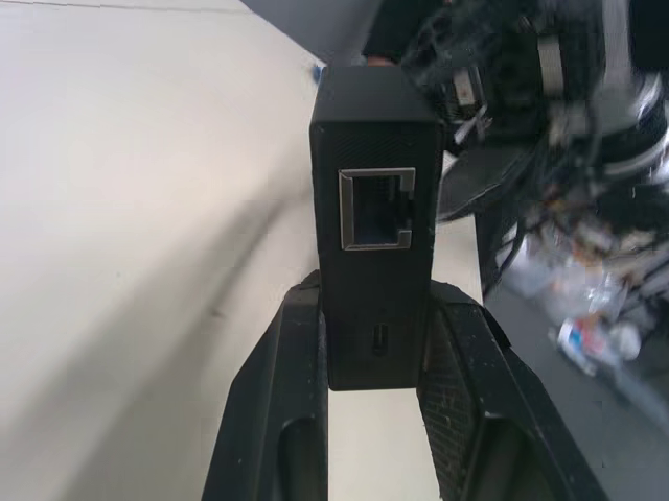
Need the camera-distance difference: the spot at (92, 321) minus the box near (377, 189).
Answer: 3.1 inches
For this image, determine the depth of the spot at (97, 416).
Answer: 5.1 inches
depth from camera for the spot at (513, 55)
Answer: 5.8 inches
how far away is the spot at (258, 217) from the camera in this shot
Answer: 9.8 inches
Checking: how far is the spot at (28, 351) from my camera right now?
Answer: 5.1 inches
Estimate the true distance between the spot at (513, 55) and the box near (377, 189).
Answer: 4.5 inches
